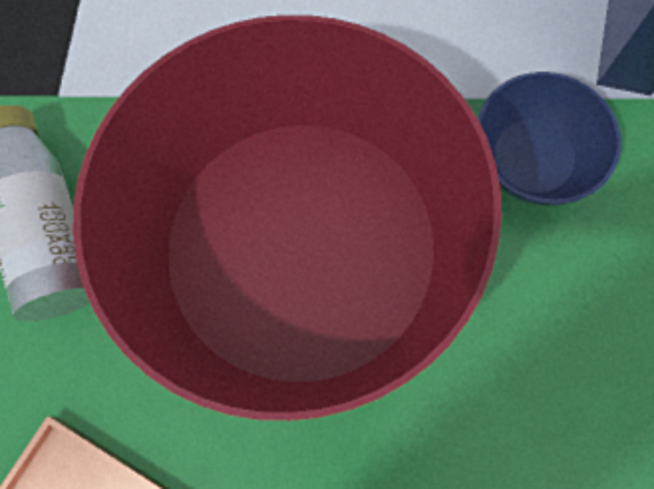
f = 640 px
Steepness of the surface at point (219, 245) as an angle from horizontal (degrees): 0 degrees
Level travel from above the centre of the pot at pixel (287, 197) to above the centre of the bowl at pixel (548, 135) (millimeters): 151 mm
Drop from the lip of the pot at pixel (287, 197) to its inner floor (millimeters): 82 mm
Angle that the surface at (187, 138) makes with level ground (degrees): 77 degrees
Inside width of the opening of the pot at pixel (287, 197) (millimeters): 185 mm
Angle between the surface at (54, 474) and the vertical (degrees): 90 degrees
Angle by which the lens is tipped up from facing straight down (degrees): 16 degrees
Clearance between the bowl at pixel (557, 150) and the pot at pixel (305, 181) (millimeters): 25 mm
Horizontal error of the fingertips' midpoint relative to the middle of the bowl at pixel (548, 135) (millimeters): 199 mm
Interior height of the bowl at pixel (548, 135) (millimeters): 28 mm
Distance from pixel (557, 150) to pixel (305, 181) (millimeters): 153 mm
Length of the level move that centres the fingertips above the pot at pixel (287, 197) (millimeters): 125 mm
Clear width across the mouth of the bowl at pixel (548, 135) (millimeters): 76 mm
